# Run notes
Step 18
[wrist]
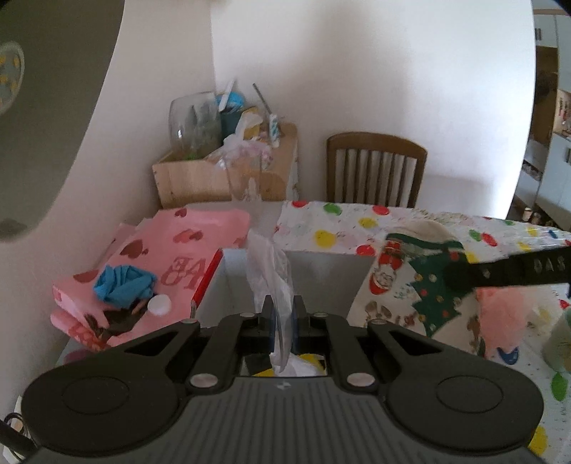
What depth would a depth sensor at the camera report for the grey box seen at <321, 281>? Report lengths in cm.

30.8

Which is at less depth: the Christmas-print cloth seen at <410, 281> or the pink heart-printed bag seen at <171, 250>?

Christmas-print cloth

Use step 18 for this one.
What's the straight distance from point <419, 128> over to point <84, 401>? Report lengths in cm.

129.1

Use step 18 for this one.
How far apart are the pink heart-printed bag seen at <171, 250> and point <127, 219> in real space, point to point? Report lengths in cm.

19.1

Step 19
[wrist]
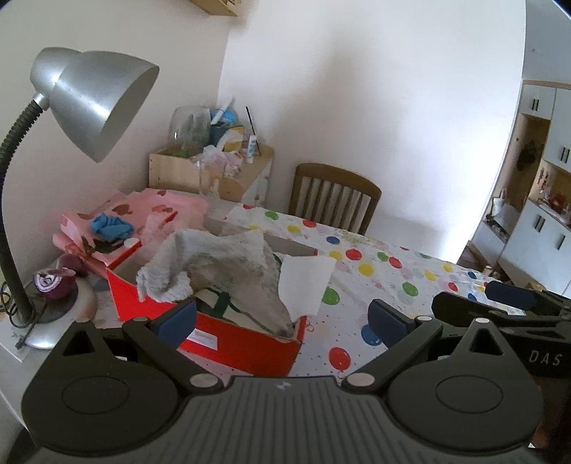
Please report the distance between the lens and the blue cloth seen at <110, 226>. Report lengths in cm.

49.1

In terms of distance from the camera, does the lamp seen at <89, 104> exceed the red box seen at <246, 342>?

No

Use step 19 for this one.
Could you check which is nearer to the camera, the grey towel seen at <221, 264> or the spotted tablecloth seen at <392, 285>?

grey towel

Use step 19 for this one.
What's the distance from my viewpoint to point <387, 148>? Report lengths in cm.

122.0

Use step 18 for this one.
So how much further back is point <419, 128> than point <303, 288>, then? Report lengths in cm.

70.3

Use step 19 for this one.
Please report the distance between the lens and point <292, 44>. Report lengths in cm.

103.5

